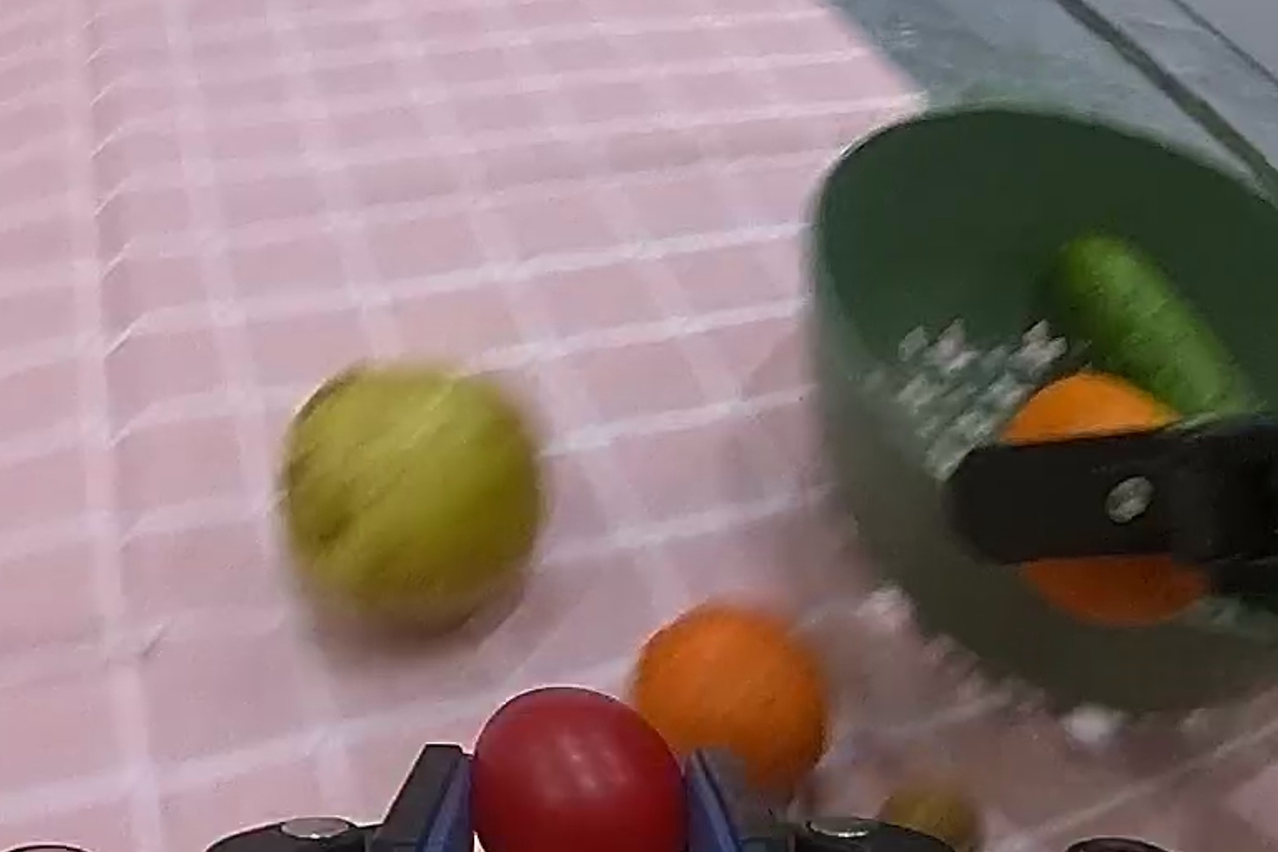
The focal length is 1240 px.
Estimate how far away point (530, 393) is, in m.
0.366
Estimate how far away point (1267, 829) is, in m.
0.286
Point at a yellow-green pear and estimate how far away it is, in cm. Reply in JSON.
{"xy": [413, 496], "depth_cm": 26.8}
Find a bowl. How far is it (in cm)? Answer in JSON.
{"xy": [904, 238], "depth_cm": 35.7}
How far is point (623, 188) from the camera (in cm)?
43.7
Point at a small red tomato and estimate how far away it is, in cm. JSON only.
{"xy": [579, 824], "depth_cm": 13.8}
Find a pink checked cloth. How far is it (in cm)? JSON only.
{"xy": [122, 155], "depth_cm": 42.9}
